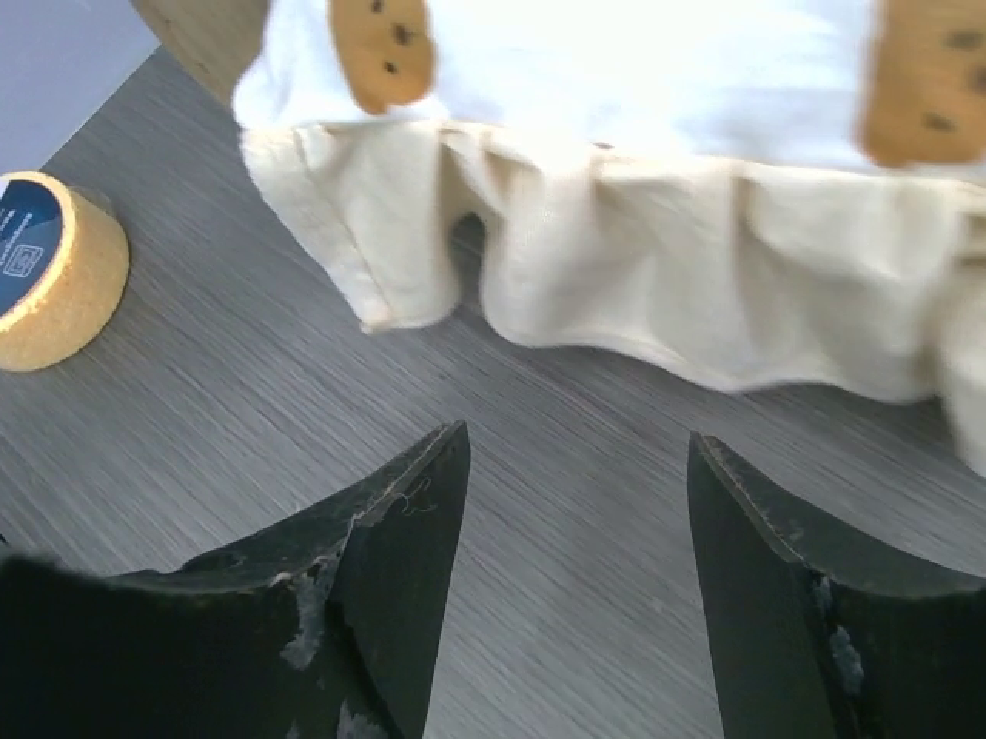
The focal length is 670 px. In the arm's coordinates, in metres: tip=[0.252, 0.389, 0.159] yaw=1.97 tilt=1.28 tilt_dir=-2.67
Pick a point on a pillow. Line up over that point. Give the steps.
Pillow: at (880, 199)
Spot straight below the gripper: (652, 538)
Offset right in the image ≈ 0.071 m
Offset up in the image ≈ 0.049 m
Image right, in the arm's axes = (cos(yaw), sin(yaw)) = (cos(1.97), sin(1.97)) = (-0.389, 0.921)
Image up, in the arm's axes = (-sin(yaw), cos(yaw)) = (-0.921, -0.389)
Move = offset right × image right + offset up × image up = 0.071 × (-0.389, 0.921) + 0.049 × (-0.921, -0.389) = (-0.073, 0.046) m
New position = tip + move = (0.252, 0.389) + (-0.073, 0.046) = (0.179, 0.435) m
Distance to move = √((-0.073)² + 0.046²) = 0.086 m
Lined up before the move (within 0.02 m)? 0.086 ≥ 0.02, so no
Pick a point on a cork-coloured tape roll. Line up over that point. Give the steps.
Cork-coloured tape roll: at (28, 245)
Spot straight below the gripper: (652, 538)
Offset right in the image ≈ -0.319 m
Offset up in the image ≈ 0.151 m
Image right, in the arm's axes = (cos(yaw), sin(yaw)) = (cos(1.97), sin(1.97)) = (-0.389, 0.921)
Image up, in the arm's axes = (-sin(yaw), cos(yaw)) = (-0.921, -0.389)
Move = offset right × image right + offset up × image up = -0.319 × (-0.389, 0.921) + 0.151 × (-0.921, -0.389) = (-0.015, -0.353) m
New position = tip + move = (0.252, 0.389) + (-0.015, -0.353) = (0.237, 0.036) m
Distance to move = √((-0.015)² + (-0.353)²) = 0.353 m
Lined up before the move (within 0.02 m)? 0.353 ≥ 0.02, so no
